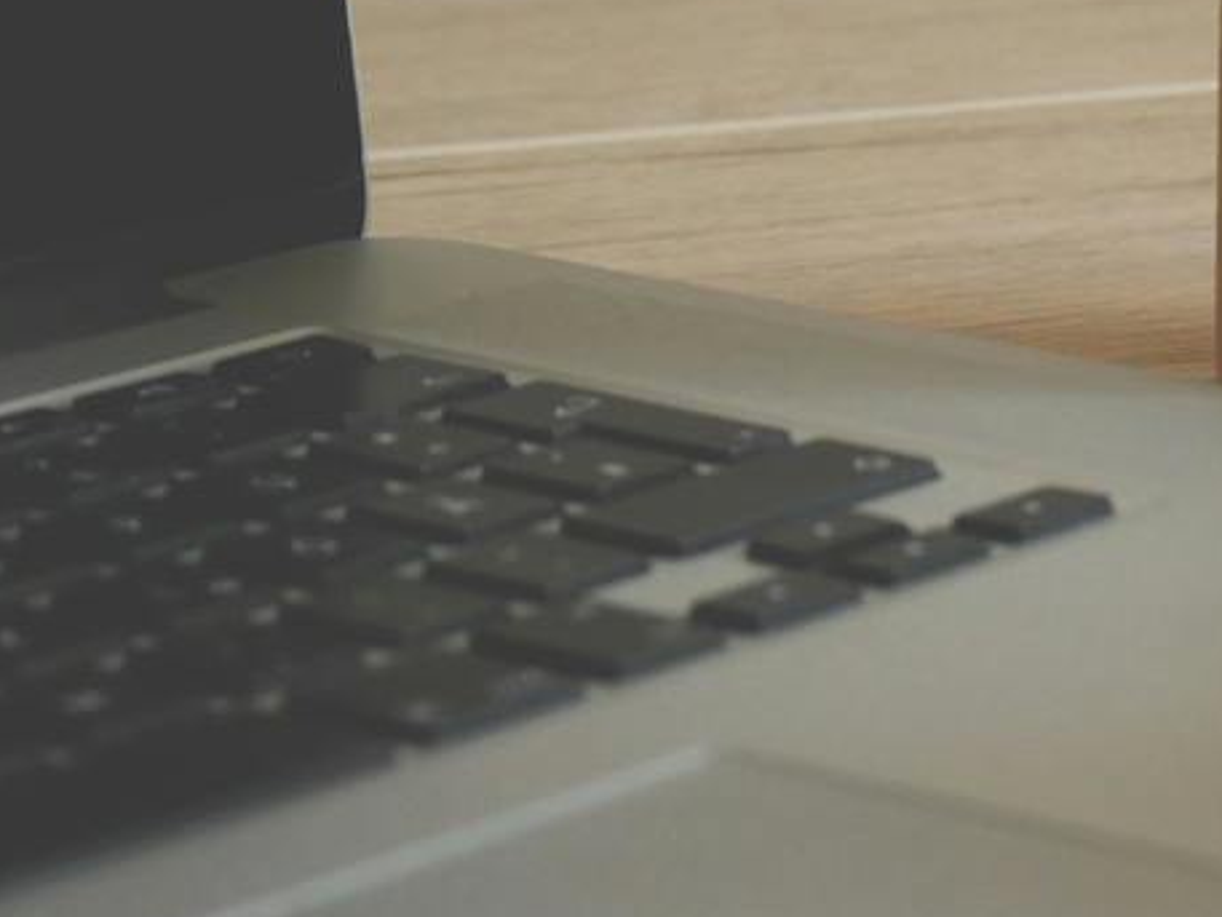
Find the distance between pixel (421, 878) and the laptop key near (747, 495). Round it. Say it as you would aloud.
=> eight centimetres
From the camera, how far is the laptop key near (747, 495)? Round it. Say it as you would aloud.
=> fifty-three centimetres
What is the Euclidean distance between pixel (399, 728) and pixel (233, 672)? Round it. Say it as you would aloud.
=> two centimetres
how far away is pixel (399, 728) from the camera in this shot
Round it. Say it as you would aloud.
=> forty-seven centimetres
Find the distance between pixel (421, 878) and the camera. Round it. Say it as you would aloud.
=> forty-six centimetres
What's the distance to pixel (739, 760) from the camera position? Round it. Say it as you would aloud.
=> forty-eight centimetres
